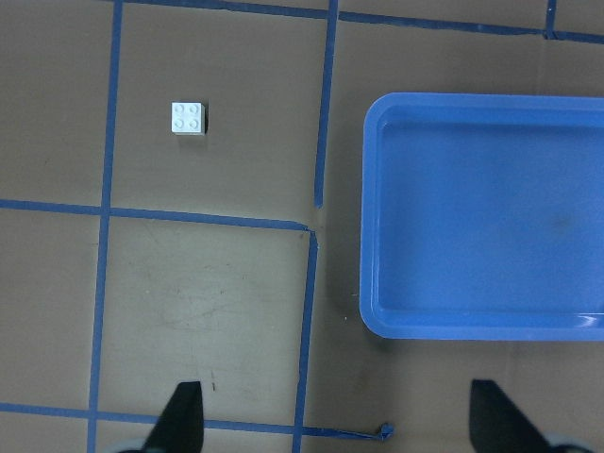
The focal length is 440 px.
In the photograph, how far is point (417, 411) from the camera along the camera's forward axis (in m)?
0.516

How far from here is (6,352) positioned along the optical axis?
0.510 meters

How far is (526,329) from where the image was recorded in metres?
0.483

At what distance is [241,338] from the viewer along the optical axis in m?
0.511

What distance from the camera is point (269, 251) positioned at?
0.507 meters

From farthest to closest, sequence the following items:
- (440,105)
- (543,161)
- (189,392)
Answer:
(543,161) → (440,105) → (189,392)

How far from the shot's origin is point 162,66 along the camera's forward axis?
1.631ft

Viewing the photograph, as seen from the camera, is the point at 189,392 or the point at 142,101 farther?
the point at 142,101

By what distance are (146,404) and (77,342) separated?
10.9 cm

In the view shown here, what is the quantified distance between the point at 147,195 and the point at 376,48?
1.018 feet

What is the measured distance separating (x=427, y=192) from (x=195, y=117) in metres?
0.273

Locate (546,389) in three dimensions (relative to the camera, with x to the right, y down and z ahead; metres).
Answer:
(0.286, 0.190, 0.515)

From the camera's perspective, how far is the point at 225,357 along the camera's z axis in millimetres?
512

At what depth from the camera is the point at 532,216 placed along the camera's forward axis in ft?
1.657

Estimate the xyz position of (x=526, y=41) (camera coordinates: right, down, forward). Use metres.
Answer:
(0.253, -0.214, 0.497)

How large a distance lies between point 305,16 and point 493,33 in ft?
0.703

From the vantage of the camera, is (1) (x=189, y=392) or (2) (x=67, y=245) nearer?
(1) (x=189, y=392)

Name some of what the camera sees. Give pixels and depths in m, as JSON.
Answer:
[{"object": "tray", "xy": [491, 217], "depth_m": 0.505}]
